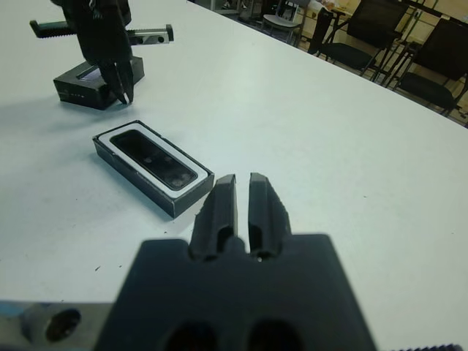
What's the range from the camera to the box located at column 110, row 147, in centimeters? 19.2 cm.
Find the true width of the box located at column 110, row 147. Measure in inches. 2.1 in.
